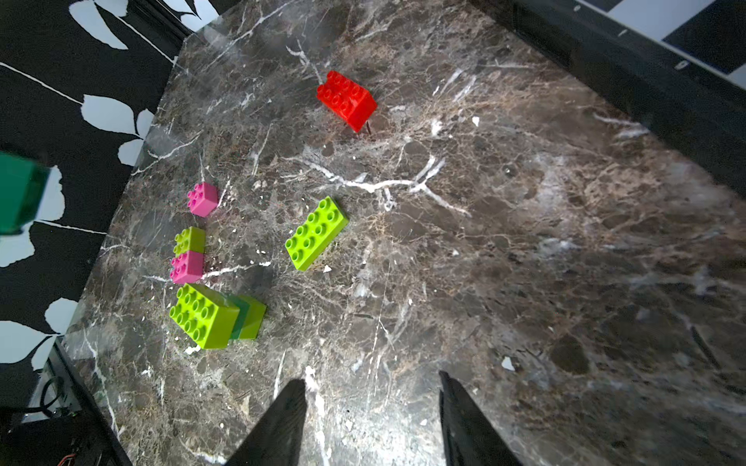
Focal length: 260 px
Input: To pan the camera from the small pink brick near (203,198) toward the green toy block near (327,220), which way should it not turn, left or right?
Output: left
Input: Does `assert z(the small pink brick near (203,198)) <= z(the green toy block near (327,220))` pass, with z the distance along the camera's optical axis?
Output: no
